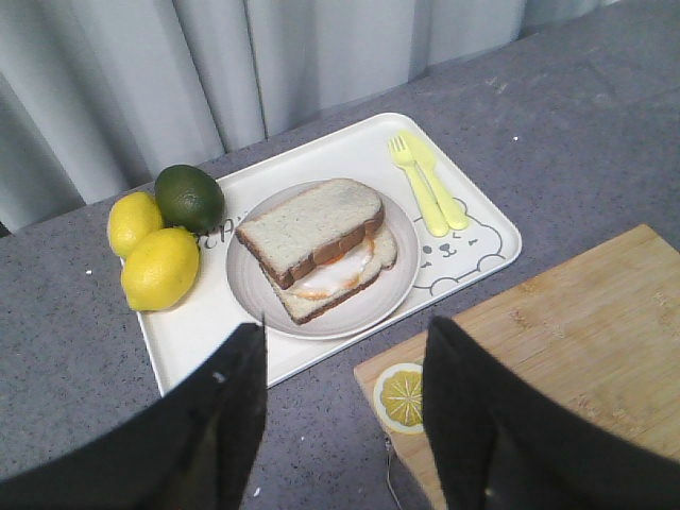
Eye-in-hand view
With an aperture of 0.042 meters, is the gripper wide enough for the fried egg at (x=336, y=275)? Return a boolean.
Answer:
True
Moving the lemon slice at (x=397, y=392) toward the fried egg at (x=336, y=275): up or down, as seen in the picture?
Answer:
Up.
